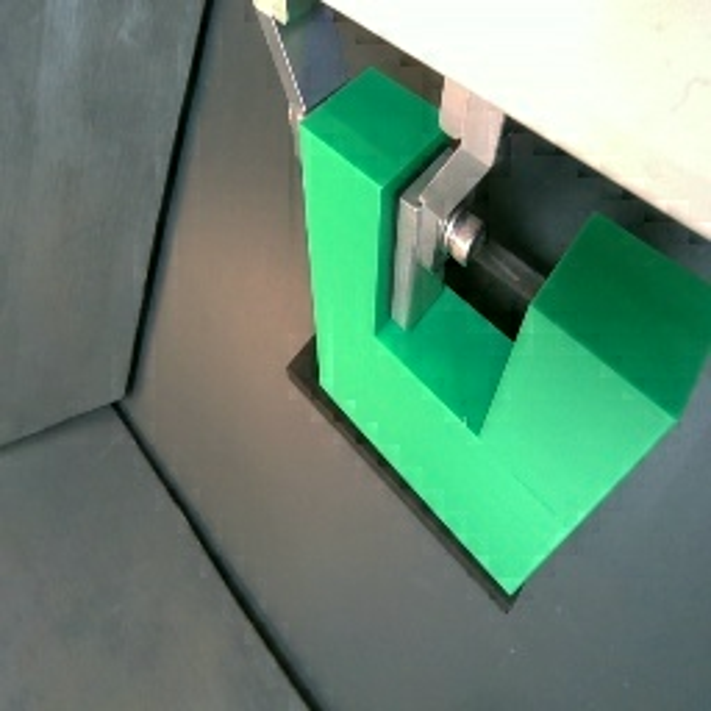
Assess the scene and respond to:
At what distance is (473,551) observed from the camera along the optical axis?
0.520 ft

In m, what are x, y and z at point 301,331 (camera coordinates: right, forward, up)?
(-0.026, 0.246, 0.010)

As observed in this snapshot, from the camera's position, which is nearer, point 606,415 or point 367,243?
point 606,415

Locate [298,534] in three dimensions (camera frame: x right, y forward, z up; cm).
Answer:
(-3.0, 26.3, -8.2)

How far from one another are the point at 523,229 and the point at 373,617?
170 mm

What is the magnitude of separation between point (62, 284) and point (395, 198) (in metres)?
0.287

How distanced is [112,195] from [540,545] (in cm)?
29.2

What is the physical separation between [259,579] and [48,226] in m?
0.227

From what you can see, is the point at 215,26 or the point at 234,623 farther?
the point at 234,623

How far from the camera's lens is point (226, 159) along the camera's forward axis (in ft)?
0.869

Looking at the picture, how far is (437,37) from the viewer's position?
0.072 meters

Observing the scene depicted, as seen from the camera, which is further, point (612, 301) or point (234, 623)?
point (234, 623)

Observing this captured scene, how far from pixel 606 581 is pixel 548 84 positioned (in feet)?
0.544

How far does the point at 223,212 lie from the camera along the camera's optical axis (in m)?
0.271

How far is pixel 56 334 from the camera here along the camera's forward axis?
316 millimetres

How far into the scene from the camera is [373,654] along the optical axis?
24.1cm

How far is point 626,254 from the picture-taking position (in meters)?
0.095

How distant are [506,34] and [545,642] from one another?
0.191 metres

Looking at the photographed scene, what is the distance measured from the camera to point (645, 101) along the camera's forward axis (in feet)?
0.181

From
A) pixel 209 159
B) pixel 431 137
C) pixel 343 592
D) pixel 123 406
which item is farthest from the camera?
pixel 123 406

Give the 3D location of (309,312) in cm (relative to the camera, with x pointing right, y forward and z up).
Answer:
(-2.1, 24.2, 1.8)

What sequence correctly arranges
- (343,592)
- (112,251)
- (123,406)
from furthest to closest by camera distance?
(123,406) → (112,251) → (343,592)

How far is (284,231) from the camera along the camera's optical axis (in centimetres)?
24.6
